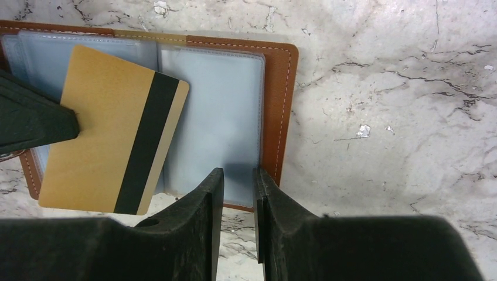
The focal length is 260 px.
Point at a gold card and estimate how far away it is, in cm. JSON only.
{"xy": [125, 99], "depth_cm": 12.5}
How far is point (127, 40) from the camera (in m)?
0.13
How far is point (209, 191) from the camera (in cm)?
10.3
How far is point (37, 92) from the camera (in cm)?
12.0
